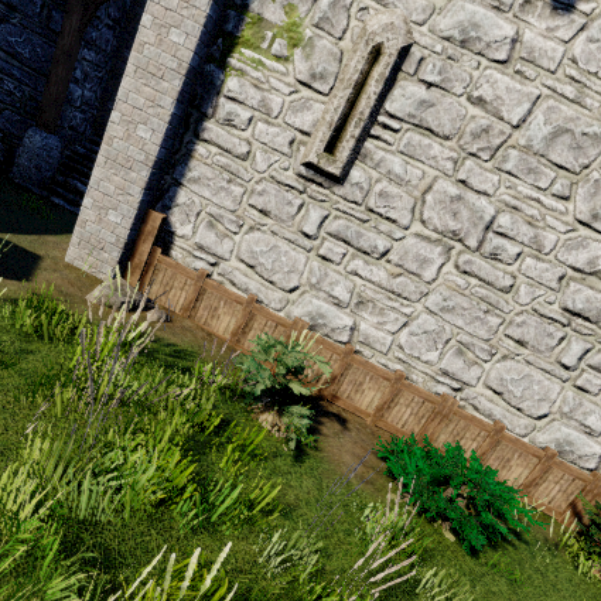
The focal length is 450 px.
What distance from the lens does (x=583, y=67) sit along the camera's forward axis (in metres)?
7.23

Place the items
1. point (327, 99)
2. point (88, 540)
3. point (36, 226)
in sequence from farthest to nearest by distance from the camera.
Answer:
1. point (36, 226)
2. point (327, 99)
3. point (88, 540)

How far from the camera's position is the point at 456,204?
7.74 meters

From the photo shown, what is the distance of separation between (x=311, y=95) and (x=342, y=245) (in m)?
2.46

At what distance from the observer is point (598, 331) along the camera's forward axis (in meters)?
7.83

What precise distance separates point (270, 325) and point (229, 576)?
4.90 metres

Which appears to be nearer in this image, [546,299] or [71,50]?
[546,299]

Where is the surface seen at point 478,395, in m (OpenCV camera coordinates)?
(3.21, 1.75, 8.24)

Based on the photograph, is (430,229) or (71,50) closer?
(430,229)

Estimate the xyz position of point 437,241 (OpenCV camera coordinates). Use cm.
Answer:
(229, -96, 787)

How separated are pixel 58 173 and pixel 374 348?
9978 millimetres

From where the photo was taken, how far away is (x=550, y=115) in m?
7.38

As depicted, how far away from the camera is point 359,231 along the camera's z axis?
7.98 meters

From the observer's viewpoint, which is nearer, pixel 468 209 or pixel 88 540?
pixel 88 540

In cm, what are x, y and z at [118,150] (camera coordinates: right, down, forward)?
(-308, -249, 771)

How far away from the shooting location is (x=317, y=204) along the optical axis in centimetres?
799

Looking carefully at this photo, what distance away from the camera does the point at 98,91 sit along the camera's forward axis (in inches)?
536

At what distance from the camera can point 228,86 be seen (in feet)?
25.7

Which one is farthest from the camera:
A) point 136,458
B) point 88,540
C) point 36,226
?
point 36,226

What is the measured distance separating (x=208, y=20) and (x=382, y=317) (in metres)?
5.50

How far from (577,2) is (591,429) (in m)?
6.74

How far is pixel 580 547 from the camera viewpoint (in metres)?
7.22

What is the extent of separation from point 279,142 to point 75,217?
6.11 m
